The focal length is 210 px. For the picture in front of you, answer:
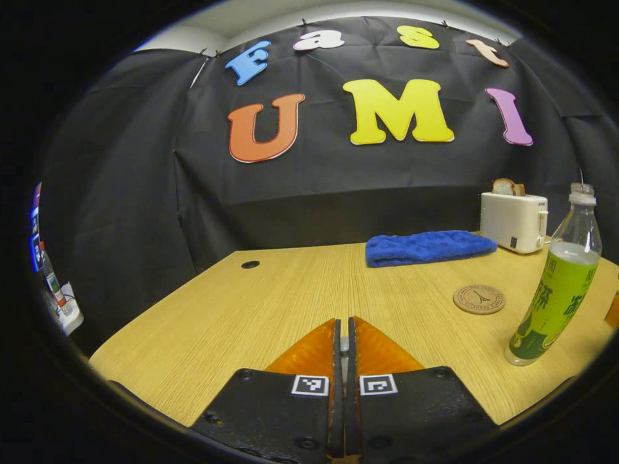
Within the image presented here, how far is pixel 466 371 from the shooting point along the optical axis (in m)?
0.110

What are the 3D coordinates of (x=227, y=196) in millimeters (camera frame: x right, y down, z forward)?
(-300, -145, 692)

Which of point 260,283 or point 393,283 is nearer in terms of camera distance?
point 393,283

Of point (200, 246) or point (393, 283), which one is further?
point (200, 246)

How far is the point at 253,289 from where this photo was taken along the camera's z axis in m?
0.396

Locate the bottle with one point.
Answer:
(556,287)

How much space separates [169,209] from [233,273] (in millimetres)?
468

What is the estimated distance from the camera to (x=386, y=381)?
57 millimetres

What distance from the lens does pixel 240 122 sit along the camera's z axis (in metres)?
0.655

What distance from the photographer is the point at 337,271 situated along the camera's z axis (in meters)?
0.438

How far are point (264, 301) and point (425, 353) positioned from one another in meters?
0.277

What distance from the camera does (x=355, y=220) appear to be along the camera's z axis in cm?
59.6

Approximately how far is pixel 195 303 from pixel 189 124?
32.12 inches

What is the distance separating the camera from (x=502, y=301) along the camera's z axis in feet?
0.603

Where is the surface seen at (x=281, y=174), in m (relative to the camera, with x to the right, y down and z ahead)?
(-0.093, -0.206, 0.632)

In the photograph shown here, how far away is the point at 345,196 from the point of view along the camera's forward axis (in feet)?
1.916

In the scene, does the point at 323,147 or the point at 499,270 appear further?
the point at 323,147

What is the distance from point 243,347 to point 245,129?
753mm
